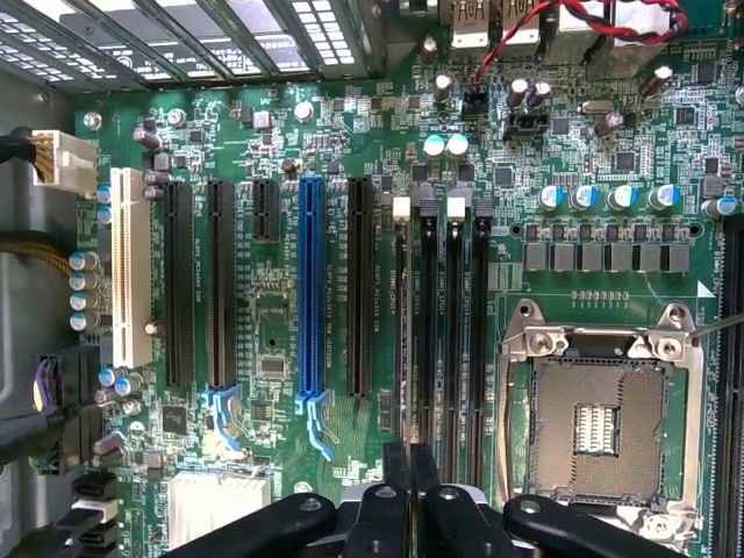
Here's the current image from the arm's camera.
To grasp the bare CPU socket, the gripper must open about 49 millimetres.
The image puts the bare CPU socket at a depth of 182 millimetres.
